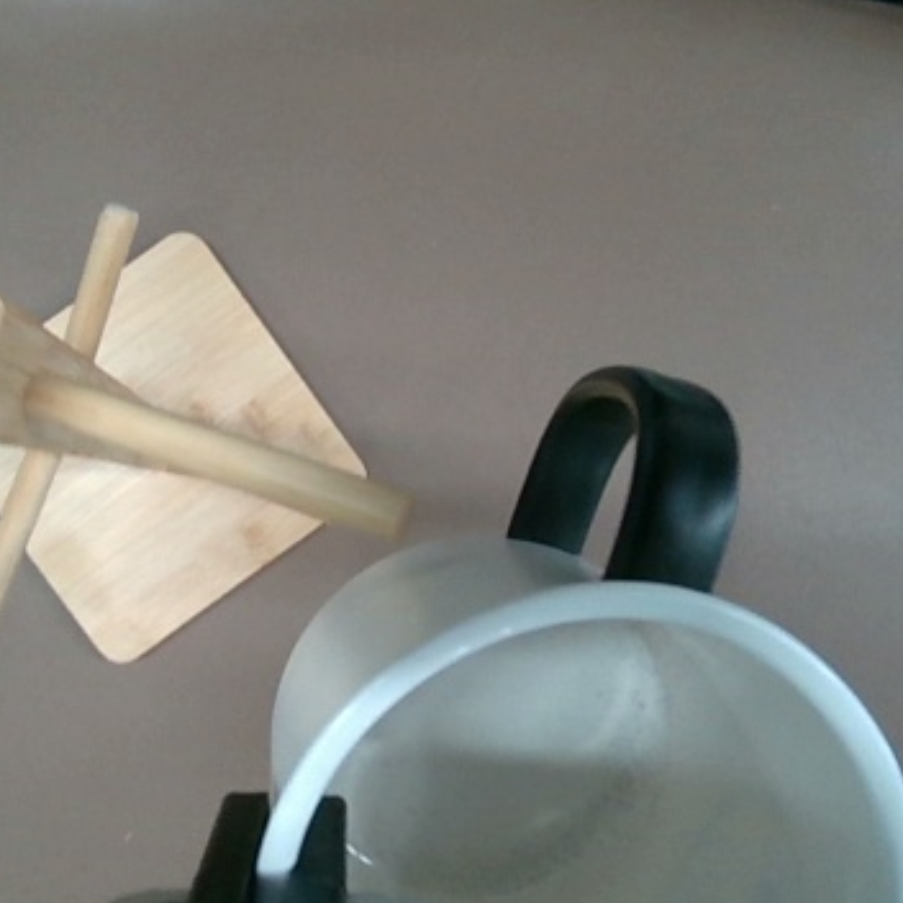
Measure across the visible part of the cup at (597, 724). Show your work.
Real size ≈ 8.7 cm
Edges: (278, 698), (889, 749)
Apparent size = √((889 - 278)² + (749 - 698)²) = 613 px
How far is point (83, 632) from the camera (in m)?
0.50
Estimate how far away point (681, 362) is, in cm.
52.2
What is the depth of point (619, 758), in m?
0.20
